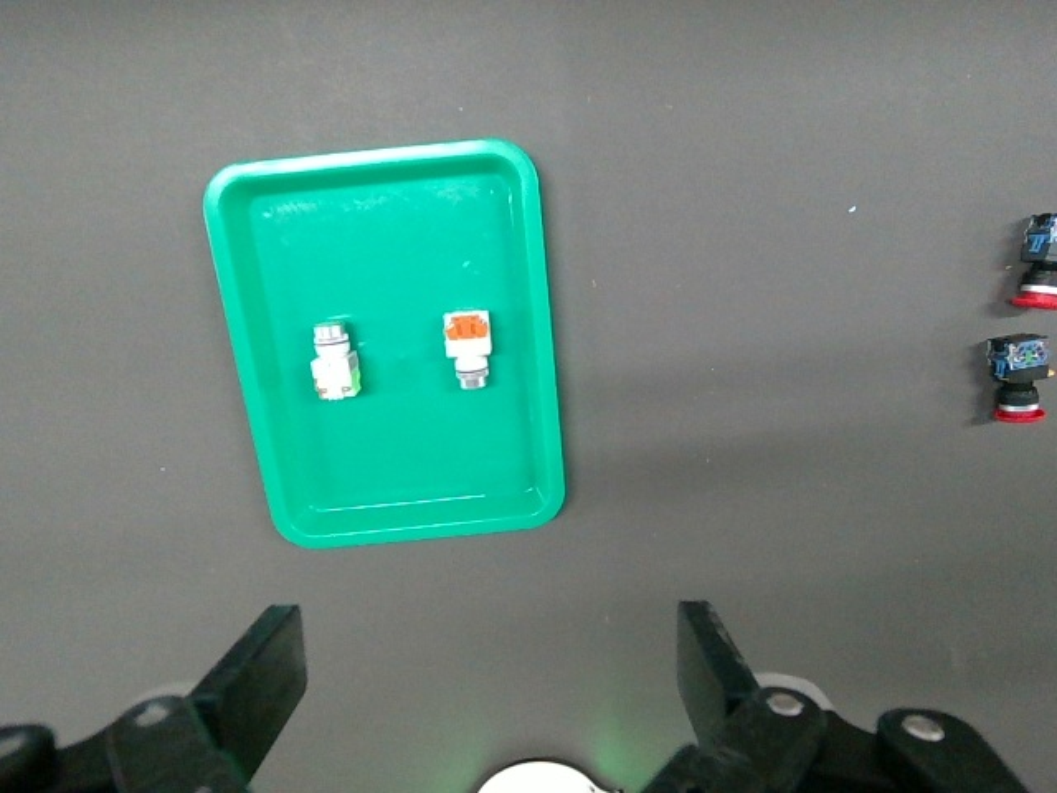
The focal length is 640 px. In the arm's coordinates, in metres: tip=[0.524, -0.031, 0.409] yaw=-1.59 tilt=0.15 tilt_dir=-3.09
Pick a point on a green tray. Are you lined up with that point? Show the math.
Green tray: at (383, 240)
Where the gripper would land: (516, 362)
Offset right in the picture ≈ -0.108 m
Offset up in the picture ≈ 0.106 m
Picture right, in the arm's axes = (cos(yaw), sin(yaw)) = (cos(-1.59), sin(-1.59)) = (-0.019, -1.000)
Picture up, in the arm's axes = (-sin(yaw), cos(yaw)) = (1.000, -0.019)
Move = offset right · picture right + offset up · picture up = -0.108 · (-0.019, -1.000) + 0.106 · (1.000, -0.019) = (0.108, 0.106) m
New position = tip + move = (0.524, -0.031) + (0.108, 0.106) = (0.632, 0.075) m
Length of the move = √(0.108² + 0.106²) = 0.151 m
Lined up (within 0.02 m)? 0.151 ≥ 0.02, so no
